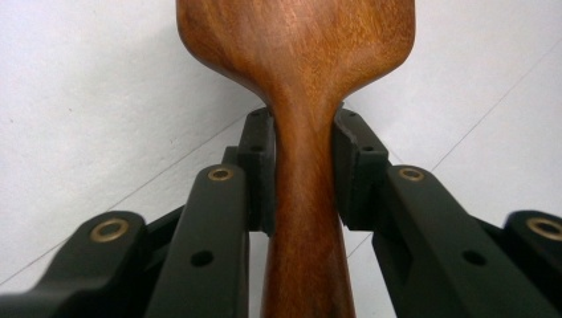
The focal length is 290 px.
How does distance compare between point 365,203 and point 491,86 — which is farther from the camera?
point 491,86

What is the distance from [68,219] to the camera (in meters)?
0.133

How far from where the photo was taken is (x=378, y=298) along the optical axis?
14.3cm

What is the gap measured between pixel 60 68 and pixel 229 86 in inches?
3.57

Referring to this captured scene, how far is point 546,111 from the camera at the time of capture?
193 mm

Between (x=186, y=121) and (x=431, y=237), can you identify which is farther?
(x=186, y=121)

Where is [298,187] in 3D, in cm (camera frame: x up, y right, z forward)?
(-0.9, 0.6, 9.3)

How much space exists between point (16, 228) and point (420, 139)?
21.3cm

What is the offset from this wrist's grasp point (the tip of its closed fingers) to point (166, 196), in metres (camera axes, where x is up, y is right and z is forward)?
(-0.023, -0.062, 0.035)

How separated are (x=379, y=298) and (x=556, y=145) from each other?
0.520 feet

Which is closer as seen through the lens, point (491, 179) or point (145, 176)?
point (145, 176)

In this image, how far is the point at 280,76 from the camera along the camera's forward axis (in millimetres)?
98

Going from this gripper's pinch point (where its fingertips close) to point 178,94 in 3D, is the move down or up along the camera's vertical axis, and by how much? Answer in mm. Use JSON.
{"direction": "up", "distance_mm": 31}

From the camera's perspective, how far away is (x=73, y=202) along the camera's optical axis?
136mm

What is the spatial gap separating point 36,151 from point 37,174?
1.2cm

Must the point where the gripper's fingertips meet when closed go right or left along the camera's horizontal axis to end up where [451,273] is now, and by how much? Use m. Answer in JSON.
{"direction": "right", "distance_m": 0.024}

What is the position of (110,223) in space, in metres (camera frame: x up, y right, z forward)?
(-0.014, -0.037, 0.062)

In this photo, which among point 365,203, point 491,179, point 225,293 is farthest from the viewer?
point 491,179

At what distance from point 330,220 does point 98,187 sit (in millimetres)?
115

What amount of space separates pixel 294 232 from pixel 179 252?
0.139 ft

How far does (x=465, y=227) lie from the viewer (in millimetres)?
59

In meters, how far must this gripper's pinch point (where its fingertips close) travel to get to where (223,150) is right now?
0.058

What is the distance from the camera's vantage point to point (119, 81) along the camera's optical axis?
15.6 cm

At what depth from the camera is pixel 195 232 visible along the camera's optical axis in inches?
2.29

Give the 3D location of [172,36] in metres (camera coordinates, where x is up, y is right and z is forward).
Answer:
(0.073, -0.064, 0.169)

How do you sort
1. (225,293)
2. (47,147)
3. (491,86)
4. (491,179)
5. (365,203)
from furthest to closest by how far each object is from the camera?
(491,86)
(491,179)
(47,147)
(365,203)
(225,293)

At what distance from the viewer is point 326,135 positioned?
0.328 ft
